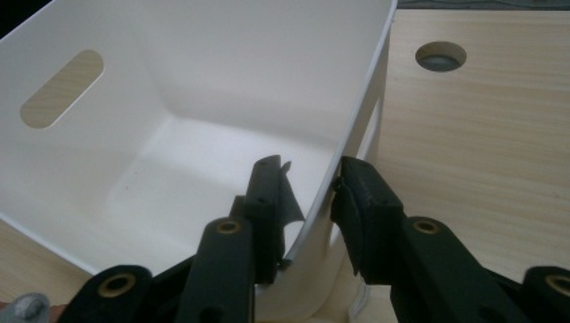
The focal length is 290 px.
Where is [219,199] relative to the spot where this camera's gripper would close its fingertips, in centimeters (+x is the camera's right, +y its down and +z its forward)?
(-6.6, 2.7, 14.6)

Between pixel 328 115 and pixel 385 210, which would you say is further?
pixel 328 115

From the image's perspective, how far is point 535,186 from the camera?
0.219m

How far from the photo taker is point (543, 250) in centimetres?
19.6

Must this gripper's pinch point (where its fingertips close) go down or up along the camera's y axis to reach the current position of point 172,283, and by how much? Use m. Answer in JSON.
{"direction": "down", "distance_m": 0.020}

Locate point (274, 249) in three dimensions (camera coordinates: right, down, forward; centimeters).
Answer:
(-0.2, 2.3, 7.5)

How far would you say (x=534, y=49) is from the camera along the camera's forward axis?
28.7 centimetres

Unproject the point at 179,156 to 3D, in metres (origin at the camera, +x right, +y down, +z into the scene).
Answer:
(-0.104, -0.004, 0.290)

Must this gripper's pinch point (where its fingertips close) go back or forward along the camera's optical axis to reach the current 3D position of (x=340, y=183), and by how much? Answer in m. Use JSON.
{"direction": "back", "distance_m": 0.021}

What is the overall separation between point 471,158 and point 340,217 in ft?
0.675

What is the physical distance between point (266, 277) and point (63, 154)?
0.253 metres

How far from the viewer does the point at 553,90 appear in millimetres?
259

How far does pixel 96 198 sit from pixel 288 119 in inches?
7.52

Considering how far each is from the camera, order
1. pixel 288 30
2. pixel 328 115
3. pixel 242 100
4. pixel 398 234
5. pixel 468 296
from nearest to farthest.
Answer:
pixel 468 296
pixel 398 234
pixel 288 30
pixel 328 115
pixel 242 100

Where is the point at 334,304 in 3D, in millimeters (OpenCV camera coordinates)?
(34, 100, 202)

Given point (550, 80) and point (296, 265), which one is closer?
point (296, 265)

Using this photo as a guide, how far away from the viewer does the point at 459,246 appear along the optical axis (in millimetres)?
61

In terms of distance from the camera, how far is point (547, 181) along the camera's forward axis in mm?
219

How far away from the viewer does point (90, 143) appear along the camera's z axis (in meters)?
0.262

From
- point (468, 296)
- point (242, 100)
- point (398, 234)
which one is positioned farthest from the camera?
point (242, 100)

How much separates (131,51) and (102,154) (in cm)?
9.8

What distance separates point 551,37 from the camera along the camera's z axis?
0.290 metres

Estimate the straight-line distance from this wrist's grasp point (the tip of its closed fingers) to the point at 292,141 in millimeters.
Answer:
165

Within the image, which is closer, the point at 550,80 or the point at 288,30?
the point at 288,30

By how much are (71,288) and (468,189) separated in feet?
1.116

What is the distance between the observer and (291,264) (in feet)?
0.264

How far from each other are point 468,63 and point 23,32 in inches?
15.14
